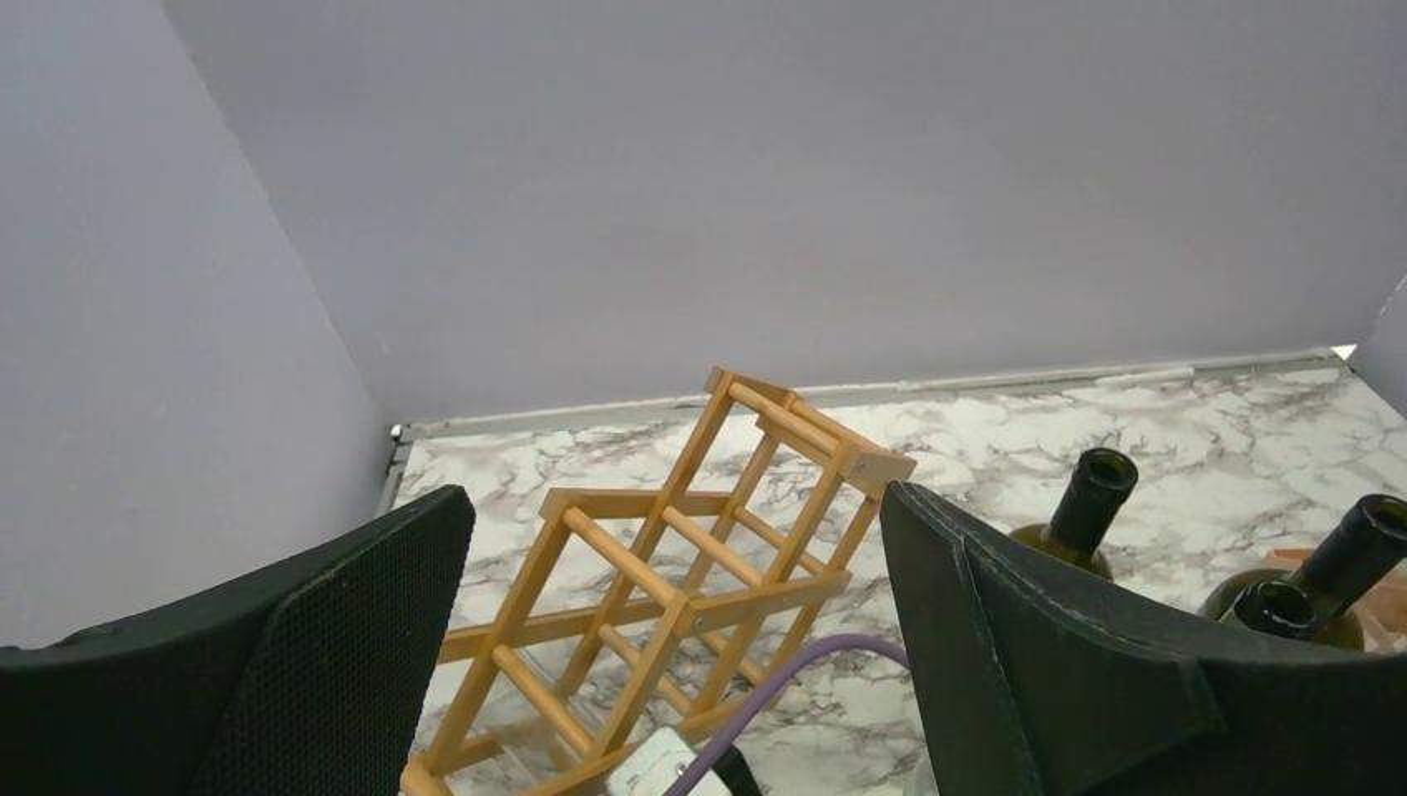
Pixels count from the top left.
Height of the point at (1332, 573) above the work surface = 25.0 centimetres.
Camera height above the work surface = 58.2 centimetres.
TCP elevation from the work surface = 46.6 centimetres.
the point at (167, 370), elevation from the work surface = 26.4 centimetres.
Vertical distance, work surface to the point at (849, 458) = 23.3 centimetres.
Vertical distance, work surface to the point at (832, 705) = 0.0 centimetres.
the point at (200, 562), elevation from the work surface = 15.0 centimetres.
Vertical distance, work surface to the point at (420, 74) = 38.4 centimetres.
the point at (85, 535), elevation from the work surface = 24.2 centimetres.
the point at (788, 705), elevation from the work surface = 0.0 centimetres.
